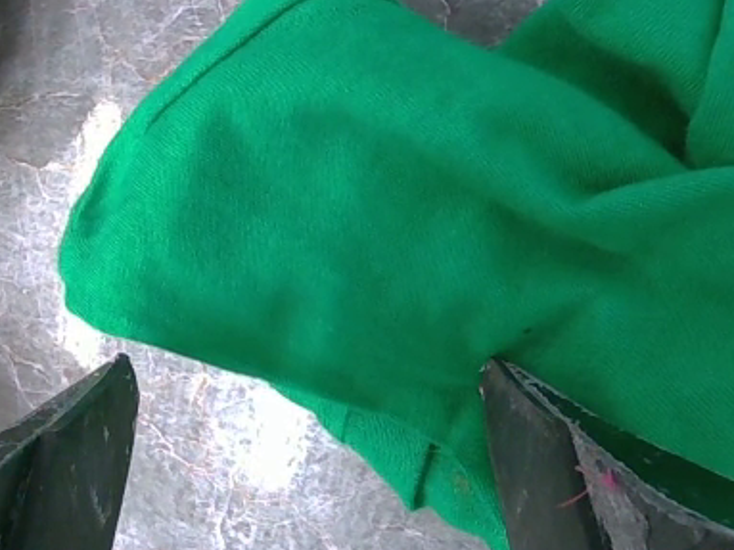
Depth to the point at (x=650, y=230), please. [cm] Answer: about 12.6 cm
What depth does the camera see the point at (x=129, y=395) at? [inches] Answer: about 5.6 in
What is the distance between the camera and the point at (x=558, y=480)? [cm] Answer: about 10.6 cm
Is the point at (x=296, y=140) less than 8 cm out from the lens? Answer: no
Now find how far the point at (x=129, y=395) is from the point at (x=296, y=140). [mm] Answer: about 58 mm
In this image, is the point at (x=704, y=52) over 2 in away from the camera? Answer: yes
